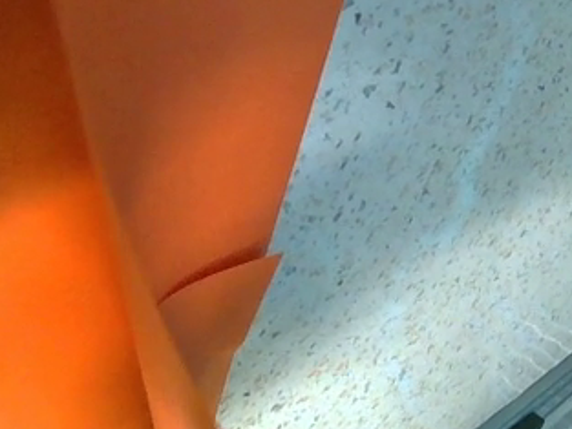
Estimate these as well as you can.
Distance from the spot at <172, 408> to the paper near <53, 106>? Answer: 7.6 centimeters
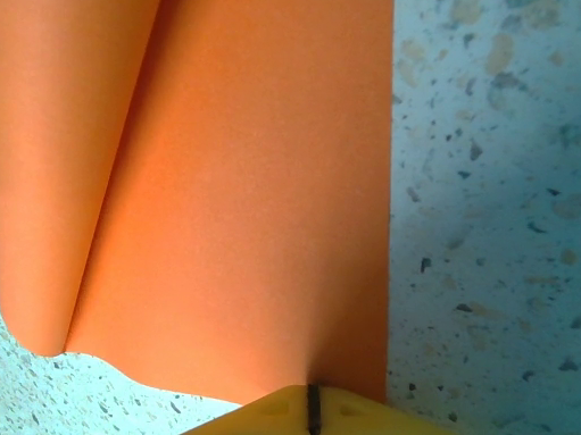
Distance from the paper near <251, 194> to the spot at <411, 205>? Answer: 2.9 centimeters
